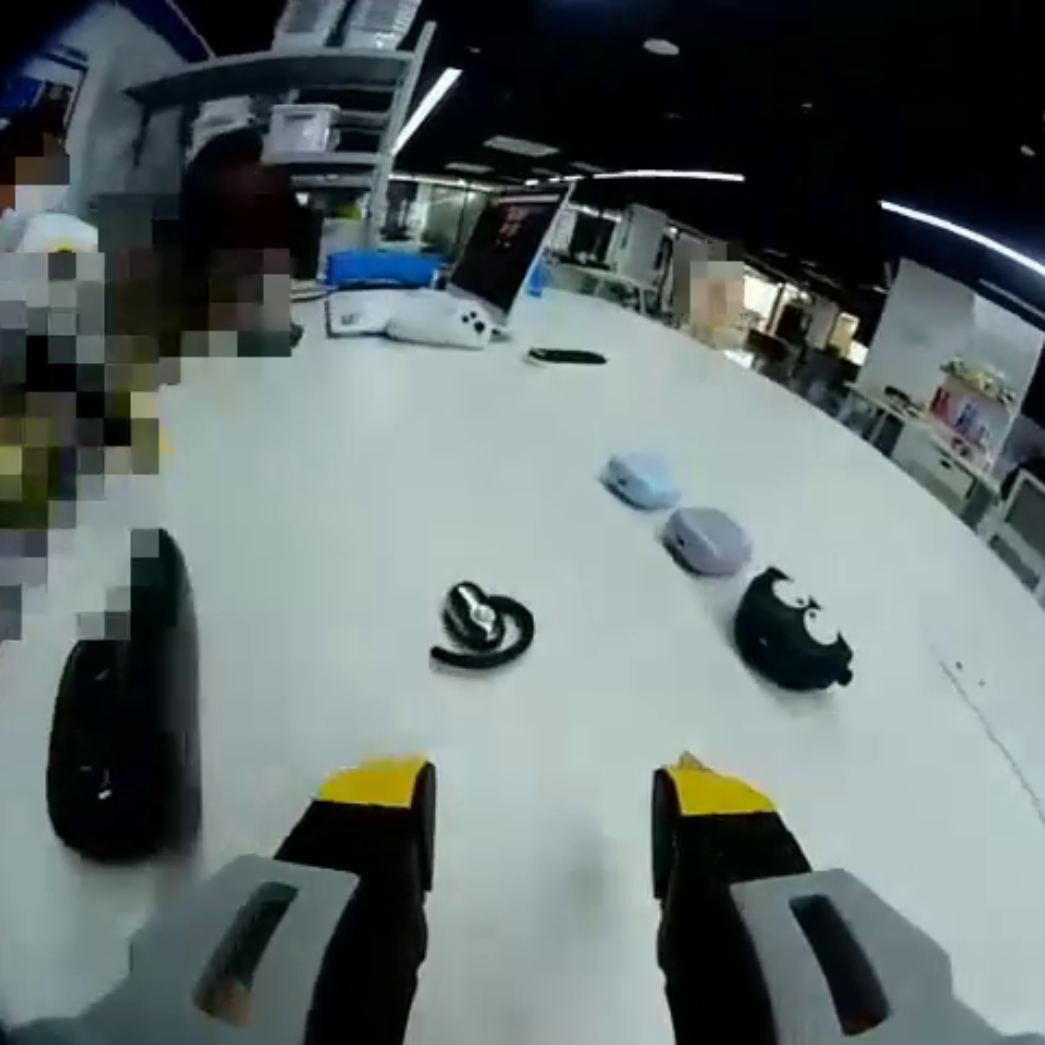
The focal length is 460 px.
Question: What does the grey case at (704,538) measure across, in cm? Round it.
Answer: 5 cm

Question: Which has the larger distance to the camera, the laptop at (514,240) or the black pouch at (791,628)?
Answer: the laptop

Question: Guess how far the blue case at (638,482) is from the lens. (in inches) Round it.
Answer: 12 in

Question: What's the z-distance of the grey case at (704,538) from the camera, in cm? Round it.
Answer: 26 cm

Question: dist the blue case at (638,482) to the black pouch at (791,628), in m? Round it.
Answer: 0.14 m

